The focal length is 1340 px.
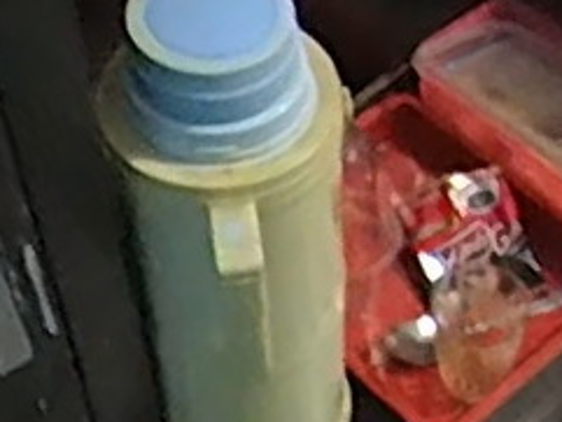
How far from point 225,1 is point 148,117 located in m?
0.067

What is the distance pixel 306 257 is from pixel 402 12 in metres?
0.451

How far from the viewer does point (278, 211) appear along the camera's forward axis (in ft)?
2.336

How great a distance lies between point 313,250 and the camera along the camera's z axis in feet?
2.544

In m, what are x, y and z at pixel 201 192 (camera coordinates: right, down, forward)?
(-0.038, -0.009, 0.652)

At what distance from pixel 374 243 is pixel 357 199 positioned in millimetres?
37

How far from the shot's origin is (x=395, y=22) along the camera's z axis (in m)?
1.182

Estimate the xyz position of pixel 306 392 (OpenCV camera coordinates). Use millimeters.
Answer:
(17, 117, 860)

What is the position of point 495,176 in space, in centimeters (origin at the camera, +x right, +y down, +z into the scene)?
(16.4, -2.7, 102.0)

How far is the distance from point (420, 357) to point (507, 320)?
0.227 ft

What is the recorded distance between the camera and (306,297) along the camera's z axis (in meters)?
0.794

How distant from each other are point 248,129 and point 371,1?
0.562 metres

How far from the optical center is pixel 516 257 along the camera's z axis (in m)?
1.002

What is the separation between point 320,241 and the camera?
0.769 metres

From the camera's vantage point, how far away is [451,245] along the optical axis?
1.016 m

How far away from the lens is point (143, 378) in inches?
34.28

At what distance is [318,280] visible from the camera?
31.08 inches
